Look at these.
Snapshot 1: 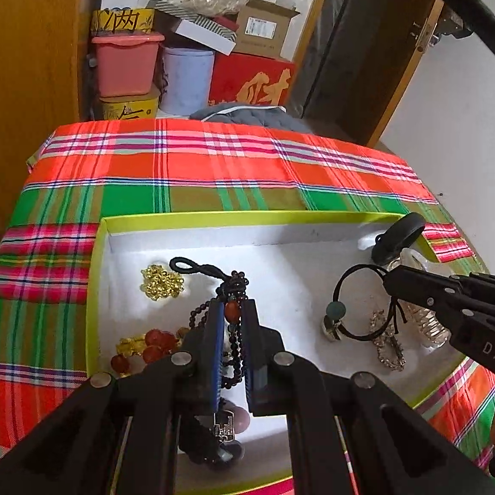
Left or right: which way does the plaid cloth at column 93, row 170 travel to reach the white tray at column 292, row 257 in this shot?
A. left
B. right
B.
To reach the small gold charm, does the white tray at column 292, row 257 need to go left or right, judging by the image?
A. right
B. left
B.
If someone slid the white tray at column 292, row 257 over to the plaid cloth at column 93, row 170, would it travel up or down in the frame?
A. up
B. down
A.
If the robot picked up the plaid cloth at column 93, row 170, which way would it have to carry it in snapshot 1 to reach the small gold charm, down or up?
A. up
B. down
B.
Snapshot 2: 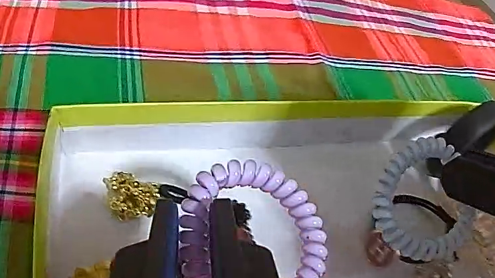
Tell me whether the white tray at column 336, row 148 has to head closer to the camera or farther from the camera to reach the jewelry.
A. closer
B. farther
A.
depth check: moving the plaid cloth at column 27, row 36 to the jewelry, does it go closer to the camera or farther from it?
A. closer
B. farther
A.
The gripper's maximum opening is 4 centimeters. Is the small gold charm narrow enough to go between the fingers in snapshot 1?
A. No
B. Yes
B.
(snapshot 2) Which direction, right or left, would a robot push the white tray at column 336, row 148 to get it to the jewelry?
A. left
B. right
A.
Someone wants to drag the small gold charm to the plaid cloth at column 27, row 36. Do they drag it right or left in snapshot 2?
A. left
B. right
A.
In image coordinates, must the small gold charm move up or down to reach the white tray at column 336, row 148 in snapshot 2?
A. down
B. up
B.
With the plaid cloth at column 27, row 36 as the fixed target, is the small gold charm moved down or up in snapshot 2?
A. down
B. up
B.
